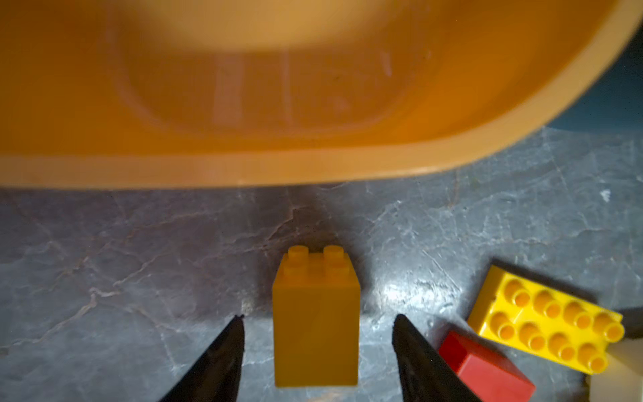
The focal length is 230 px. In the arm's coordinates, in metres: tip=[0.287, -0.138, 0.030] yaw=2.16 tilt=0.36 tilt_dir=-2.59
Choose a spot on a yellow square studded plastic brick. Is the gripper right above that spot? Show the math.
Yellow square studded plastic brick: pixel (315, 347)
Going straight down, the gripper lands at: (317, 330)
Gap right in the picture ≈ -0.001 m
Gap up in the picture ≈ 0.002 m
Picture right, in the arm's axes = (cos(yaw), sin(yaw)) = (cos(2.16), sin(2.16)) = (-0.556, 0.831)
Picture up, in the arm's axes = (-sin(yaw), cos(yaw)) = (-0.831, -0.556)
Move = gap right × picture right + gap up × picture up = -0.001 × (-0.556, 0.831) + 0.002 × (-0.831, -0.556) = (-0.001, -0.002) m
New position = tip + move = (0.287, -0.138) + (-0.001, -0.002) = (0.286, -0.140) m
Length of the move = √((-0.001)² + (-0.002)²) = 0.002 m
Lined up (within 0.02 m)? 0.002 < 0.02, so yes
